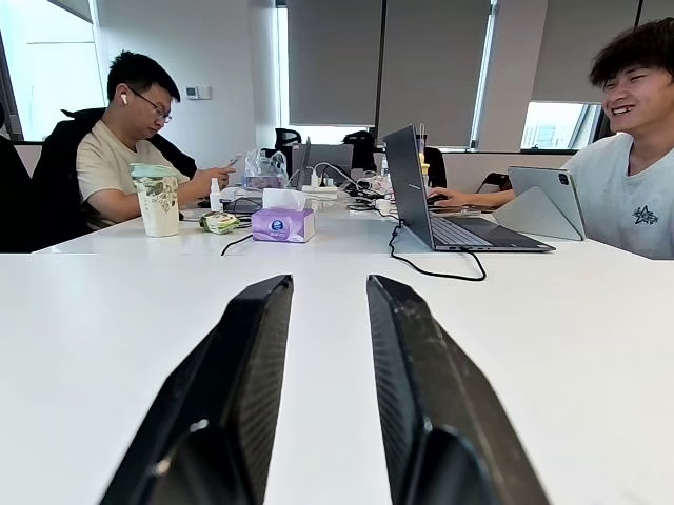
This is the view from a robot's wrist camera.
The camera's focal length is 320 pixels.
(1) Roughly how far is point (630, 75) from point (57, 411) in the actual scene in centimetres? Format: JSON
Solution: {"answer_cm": 116.1}
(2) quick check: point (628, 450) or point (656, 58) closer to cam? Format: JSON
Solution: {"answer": "point (628, 450)"}
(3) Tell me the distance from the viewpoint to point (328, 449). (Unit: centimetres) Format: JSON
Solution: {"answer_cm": 21.5}
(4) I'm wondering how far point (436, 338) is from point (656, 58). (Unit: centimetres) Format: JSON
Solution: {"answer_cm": 104.7}
